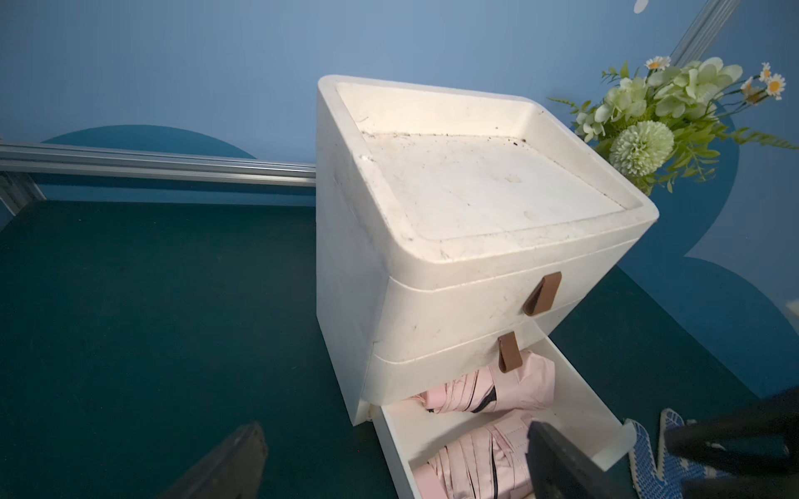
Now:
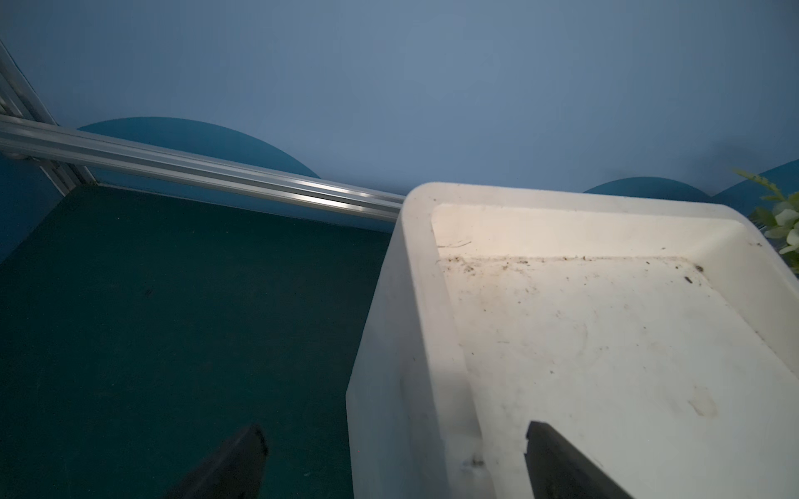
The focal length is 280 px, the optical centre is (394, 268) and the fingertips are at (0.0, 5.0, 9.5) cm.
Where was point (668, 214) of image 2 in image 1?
[486, 97]
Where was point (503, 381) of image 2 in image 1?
[394, 168]
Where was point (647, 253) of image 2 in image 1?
[488, 132]
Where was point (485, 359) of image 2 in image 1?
[383, 162]
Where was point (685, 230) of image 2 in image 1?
[502, 110]
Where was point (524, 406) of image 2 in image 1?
[406, 175]
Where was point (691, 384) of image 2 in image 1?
[507, 173]
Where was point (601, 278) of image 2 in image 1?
[457, 141]
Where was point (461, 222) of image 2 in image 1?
[357, 99]
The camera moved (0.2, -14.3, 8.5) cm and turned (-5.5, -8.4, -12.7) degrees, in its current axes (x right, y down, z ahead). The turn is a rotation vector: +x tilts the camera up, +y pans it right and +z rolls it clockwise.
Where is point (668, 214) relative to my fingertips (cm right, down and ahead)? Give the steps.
Same point in image 1: (486, 97)
Lens distortion: small, but non-square pixels can throw off triangulation
Depth ≈ 17.8 cm
Right of the camera ≈ 17.5 cm
Down from the camera ≈ -3.3 cm
From the fingertips = (right, down, depth) - fingertips = (17.5, -3.3, 17.8) - (0.0, 5.0, 9.5) = (17.5, -8.3, 8.3) cm
Between the fingers? no
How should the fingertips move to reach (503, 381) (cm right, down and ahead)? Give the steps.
Same point in image 1: (394, 168)
Lens distortion: small, but non-square pixels can throw off triangulation
Depth ≈ 14.4 cm
Right of the camera ≈ 5.6 cm
Down from the camera ≈ 5.4 cm
From the fingertips = (right, down, depth) - fingertips = (5.6, 5.4, 14.4) - (0.0, 5.0, 9.5) = (5.6, 0.4, 4.9) cm
Between the fingers? no
